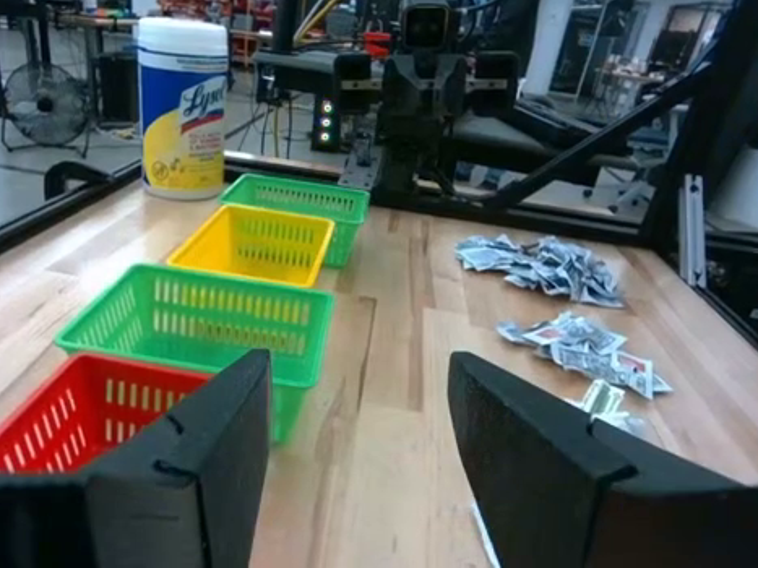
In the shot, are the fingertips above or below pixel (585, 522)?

In the shot, the fingertips are above pixel (585, 522).

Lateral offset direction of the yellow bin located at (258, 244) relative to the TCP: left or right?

It's left for the yellow bin.

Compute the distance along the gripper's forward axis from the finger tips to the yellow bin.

Looks like 36.9 cm.

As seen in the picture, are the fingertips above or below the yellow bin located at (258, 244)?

The fingertips appear below the yellow bin located at (258, 244) in the picture.

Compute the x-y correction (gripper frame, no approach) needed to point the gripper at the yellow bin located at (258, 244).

Shift 6.4 cm left and 7.9 cm down.

